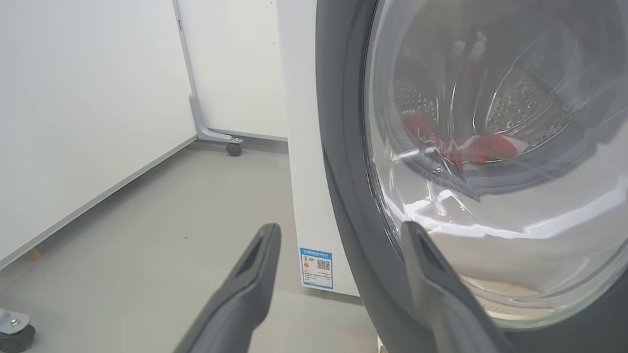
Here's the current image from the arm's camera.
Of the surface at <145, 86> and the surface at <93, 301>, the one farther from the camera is the surface at <145, 86>.
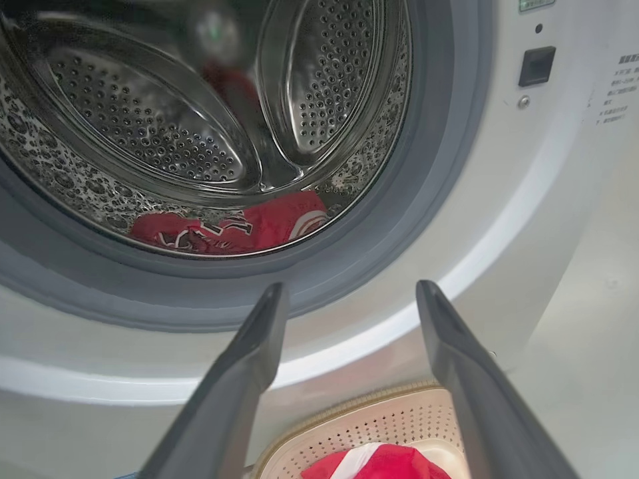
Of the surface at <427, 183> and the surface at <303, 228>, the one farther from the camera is the surface at <303, 228>.
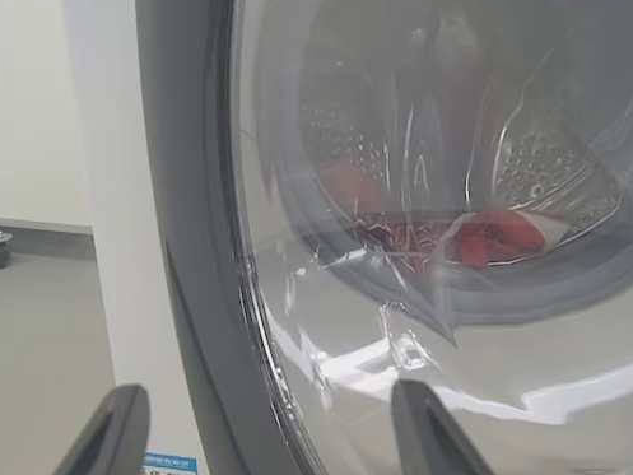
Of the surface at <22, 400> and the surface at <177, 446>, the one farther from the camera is the surface at <22, 400>.
